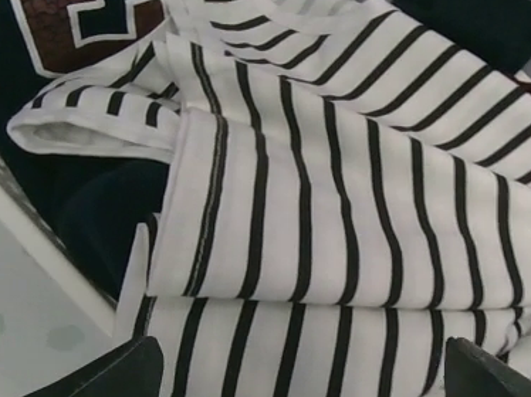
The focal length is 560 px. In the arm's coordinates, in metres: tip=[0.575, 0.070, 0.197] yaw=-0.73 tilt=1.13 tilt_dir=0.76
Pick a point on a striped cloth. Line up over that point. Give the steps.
Striped cloth: at (376, 200)
Spot straight below the gripper: (278, 370)
Gap right in the image ≈ 0.042 m
Gap up in the image ≈ 0.074 m
Image right, in the arm's axes = (cos(yaw), sin(yaw)) = (cos(-0.73), sin(-0.73)) = (0.745, -0.667)
Image up, in the arm's axes = (-sin(yaw), cos(yaw)) = (0.667, 0.745)
Move = gap right * image right + gap up * image up = 0.042 * (0.745, -0.667) + 0.074 * (0.667, 0.745) = (0.081, 0.027) m
New position = tip + move = (0.575, 0.070) + (0.081, 0.027) = (0.656, 0.097) m
Length of the move = sqrt(0.081^2 + 0.027^2) = 0.085 m
Already lined up (within 0.02 m)? 0.085 >= 0.02, so no
